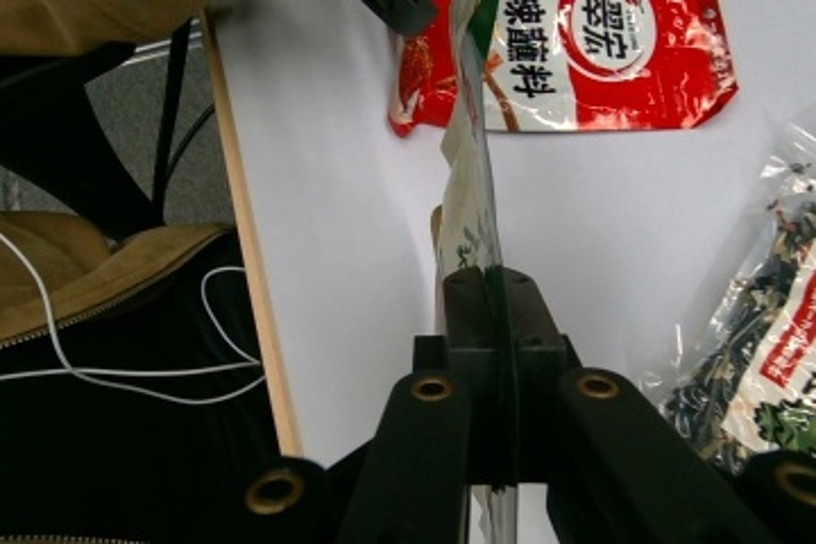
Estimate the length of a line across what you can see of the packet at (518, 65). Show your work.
Physical span ≈ 20.8 cm
Endpoints: (398, 68), (732, 60)
Apparent span = √((732 − 398)² + (68 − 60)²) = 334 px
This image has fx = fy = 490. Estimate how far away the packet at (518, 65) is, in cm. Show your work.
Depth = focal length × physical span / apparent span = 490 × 20.8 / 334 = 30.5 cm
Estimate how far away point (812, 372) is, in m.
0.238
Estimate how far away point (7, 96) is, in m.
0.309
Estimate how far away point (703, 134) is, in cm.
29.7
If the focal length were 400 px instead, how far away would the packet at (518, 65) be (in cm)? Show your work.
Depth = focal length × physical span / apparent span = 400 × 20.8 / 334 = 24.9 cm
